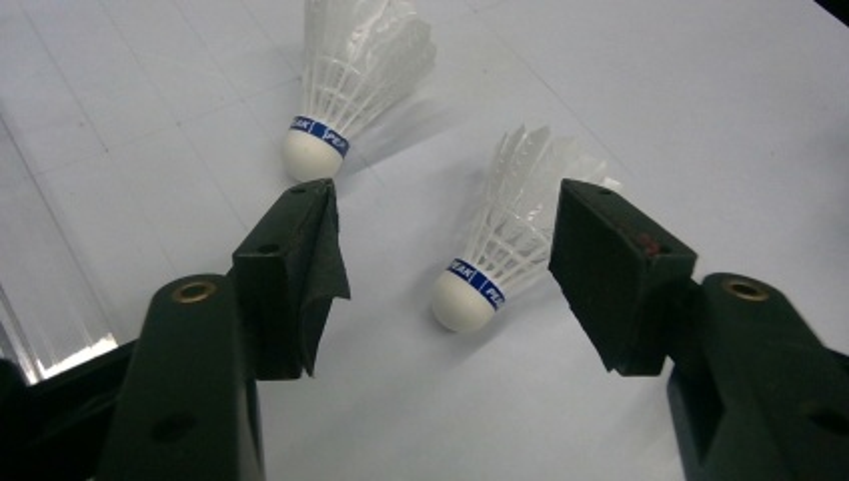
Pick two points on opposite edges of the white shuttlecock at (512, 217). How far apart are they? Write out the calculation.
True size: about 8.0 cm
Opposite edges: (433, 310), (575, 144)
Size in the image = sqrt((575 - 433)^2 + (310 - 144)^2) = 218 px
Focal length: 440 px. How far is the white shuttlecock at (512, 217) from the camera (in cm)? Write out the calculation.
Distance = focal length * true size / size in the image = 440 * 8.0 / 218 = 16.1 cm
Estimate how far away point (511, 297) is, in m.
0.190
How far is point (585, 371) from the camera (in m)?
0.182
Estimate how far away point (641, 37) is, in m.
0.291
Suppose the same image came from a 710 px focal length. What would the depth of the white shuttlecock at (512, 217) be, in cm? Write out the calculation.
Distance = focal length * true size / size in the image = 710 * 8.0 / 218 = 26.1 cm
